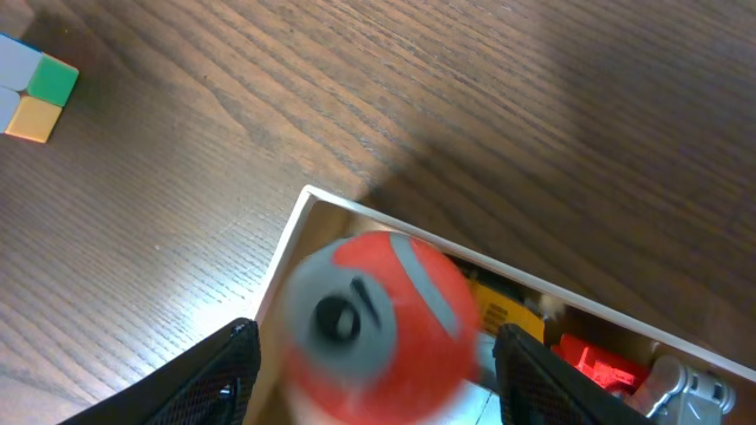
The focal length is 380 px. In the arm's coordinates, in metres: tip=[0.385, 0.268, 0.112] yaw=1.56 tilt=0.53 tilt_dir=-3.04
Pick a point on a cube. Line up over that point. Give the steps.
Cube: at (38, 78)
Spot straight below the gripper: (375, 344)
Error right in the image ≈ -0.194 m
Error up in the image ≈ 0.118 m
Image right, in the arm's axes = (cos(yaw), sin(yaw)) = (cos(1.56), sin(1.56)) = (0.011, 1.000)
Image up, in the arm's axes = (-sin(yaw), cos(yaw)) = (-1.000, 0.011)
Move = error right × image right + error up × image up = -0.194 × (0.011, 1.000) + 0.118 × (-1.000, 0.011) = (-0.120, -0.193) m
Target = tip + move = (0.385, 0.268) + (-0.120, -0.193) = (0.265, 0.075) m
Distance to move = √((-0.120)² + (-0.193)²) = 0.227 m
Lined up to begin with (within 0.02 m)? 0.227 ≥ 0.02, so no
